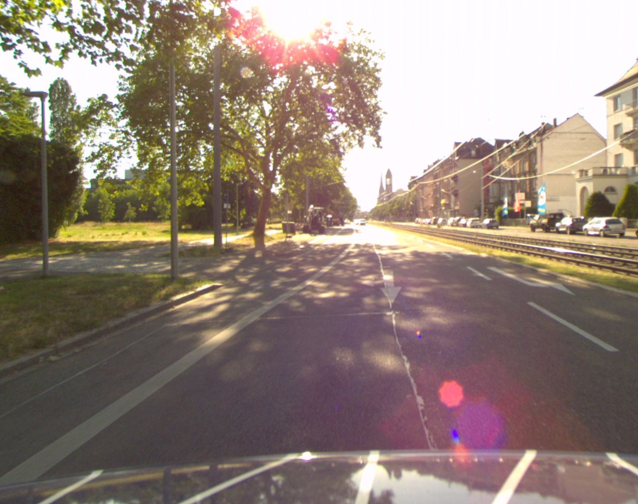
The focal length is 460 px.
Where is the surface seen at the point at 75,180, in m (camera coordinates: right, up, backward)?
(-13.05, 4.01, -27.08)

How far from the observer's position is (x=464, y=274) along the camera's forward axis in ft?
41.6

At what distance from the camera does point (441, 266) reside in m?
14.9

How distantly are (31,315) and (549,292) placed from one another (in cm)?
948

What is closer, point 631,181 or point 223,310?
point 223,310

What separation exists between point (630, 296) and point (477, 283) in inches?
141

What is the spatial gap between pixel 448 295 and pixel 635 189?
1575 inches

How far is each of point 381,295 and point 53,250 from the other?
17.7 m

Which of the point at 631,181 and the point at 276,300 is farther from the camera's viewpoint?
the point at 631,181

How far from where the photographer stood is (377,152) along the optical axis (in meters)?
35.1

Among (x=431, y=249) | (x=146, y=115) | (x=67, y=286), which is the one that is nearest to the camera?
(x=67, y=286)

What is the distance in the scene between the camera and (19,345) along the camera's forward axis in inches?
266

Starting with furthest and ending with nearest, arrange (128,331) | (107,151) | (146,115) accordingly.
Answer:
(107,151) > (146,115) > (128,331)

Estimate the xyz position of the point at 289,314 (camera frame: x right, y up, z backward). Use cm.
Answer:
(-45, -113, -872)

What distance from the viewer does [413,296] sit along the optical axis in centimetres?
975

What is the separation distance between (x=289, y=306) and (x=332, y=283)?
123 inches

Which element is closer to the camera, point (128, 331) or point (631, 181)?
point (128, 331)

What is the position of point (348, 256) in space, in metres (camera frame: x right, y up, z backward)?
(1.49, -0.17, -20.61)

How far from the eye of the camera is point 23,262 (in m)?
18.0

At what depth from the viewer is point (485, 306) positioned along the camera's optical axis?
819 cm

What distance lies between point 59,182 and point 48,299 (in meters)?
19.0

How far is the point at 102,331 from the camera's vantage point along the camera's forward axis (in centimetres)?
789

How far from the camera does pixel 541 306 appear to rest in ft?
25.9
